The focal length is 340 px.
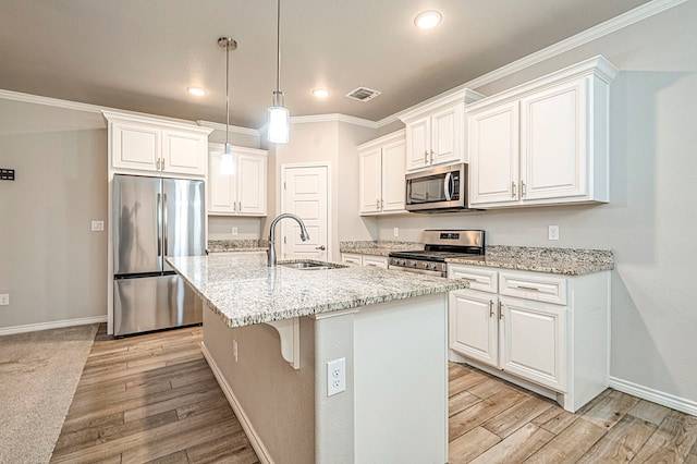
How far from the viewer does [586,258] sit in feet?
8.23

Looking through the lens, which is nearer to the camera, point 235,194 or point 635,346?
point 635,346

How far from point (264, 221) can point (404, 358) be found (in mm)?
3857

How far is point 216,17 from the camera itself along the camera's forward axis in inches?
93.3

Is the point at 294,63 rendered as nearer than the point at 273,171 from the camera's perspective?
Yes

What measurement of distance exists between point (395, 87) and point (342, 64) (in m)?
0.72

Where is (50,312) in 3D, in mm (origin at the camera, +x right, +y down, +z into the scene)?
(-3325, 893, 3795)

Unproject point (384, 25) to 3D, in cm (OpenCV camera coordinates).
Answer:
(26, -149, 246)

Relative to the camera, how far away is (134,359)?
295 centimetres

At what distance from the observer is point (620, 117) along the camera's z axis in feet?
7.81

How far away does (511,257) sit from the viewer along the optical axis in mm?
2910

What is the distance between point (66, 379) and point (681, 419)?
4.12 metres

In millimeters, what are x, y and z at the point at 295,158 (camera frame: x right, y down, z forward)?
(-698, -971, 4492)

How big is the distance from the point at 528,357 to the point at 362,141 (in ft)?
10.7

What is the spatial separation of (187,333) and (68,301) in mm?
1505

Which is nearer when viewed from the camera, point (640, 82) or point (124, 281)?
point (640, 82)

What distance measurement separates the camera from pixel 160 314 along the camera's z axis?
12.2ft

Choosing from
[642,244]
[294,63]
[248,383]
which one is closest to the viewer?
[248,383]

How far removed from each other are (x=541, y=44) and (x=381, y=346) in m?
2.75

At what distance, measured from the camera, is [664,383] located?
7.18 feet

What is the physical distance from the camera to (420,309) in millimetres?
1508

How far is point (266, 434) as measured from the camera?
164cm

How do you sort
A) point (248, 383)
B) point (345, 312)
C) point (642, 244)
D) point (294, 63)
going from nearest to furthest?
1. point (345, 312)
2. point (248, 383)
3. point (642, 244)
4. point (294, 63)
